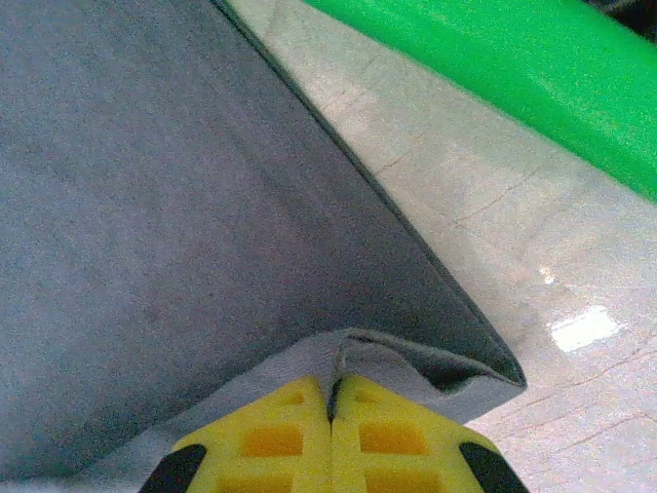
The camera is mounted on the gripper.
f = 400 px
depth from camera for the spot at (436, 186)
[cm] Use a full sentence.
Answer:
From the lens, the spot at (436, 186) is about 15.2 cm away.
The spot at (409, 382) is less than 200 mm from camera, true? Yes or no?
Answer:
Yes.
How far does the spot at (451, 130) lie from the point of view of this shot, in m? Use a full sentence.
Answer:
Relative to the camera, the spot at (451, 130) sits at a depth of 0.145 m.
